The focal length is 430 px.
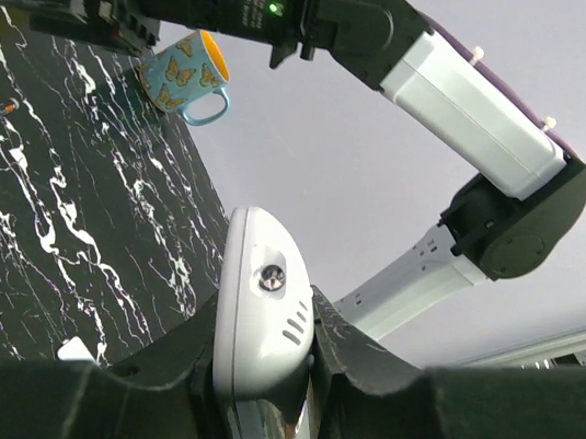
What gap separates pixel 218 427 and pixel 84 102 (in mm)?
480

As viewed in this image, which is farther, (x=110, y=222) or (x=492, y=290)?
(x=492, y=290)

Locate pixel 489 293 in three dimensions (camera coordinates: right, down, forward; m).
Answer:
(0.370, 0.141, 0.814)

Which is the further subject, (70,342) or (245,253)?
(70,342)

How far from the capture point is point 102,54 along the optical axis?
0.56 m

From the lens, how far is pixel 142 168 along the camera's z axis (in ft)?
1.79

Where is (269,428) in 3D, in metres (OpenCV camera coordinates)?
(-0.005, 0.042, 0.084)

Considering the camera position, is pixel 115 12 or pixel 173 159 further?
pixel 173 159

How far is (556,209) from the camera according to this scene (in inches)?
14.96

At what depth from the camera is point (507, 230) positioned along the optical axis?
0.39 meters

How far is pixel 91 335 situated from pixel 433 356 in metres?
0.70

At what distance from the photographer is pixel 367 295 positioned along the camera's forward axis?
1.608ft

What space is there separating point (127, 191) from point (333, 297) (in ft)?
1.61

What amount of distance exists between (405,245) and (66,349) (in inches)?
24.82

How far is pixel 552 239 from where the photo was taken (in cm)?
39.7

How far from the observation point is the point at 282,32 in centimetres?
29.7

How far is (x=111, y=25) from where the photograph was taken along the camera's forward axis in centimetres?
29.2

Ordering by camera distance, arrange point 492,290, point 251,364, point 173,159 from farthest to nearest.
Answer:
point 492,290 > point 173,159 > point 251,364

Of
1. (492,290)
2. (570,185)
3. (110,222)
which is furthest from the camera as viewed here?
(492,290)

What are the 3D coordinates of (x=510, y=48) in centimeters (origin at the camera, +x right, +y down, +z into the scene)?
(36.0, -28.2, 72.7)

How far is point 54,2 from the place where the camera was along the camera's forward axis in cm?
26.6

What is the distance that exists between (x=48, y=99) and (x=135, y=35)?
0.548 feet

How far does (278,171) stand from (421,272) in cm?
42.8
